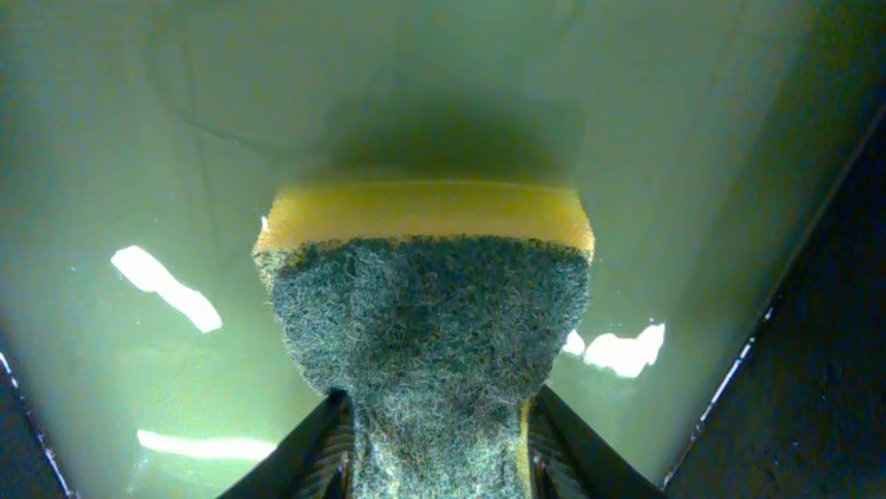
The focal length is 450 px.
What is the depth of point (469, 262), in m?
0.07
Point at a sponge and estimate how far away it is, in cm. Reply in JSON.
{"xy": [425, 276], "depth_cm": 7.0}
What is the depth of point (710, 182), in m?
0.08
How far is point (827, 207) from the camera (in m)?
0.09
